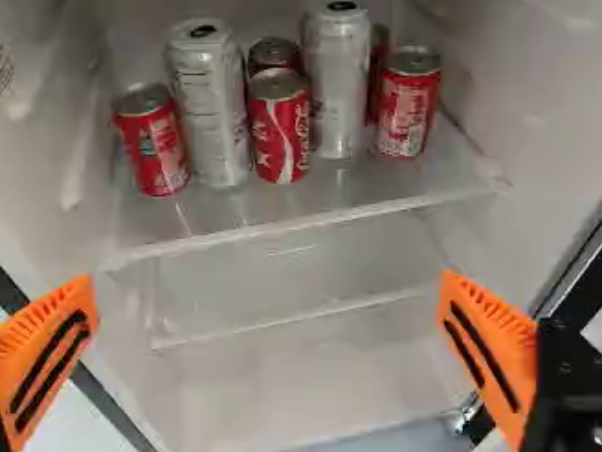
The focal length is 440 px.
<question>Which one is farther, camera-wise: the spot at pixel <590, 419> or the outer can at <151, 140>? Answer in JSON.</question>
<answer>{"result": "outer can at <151, 140>"}</answer>
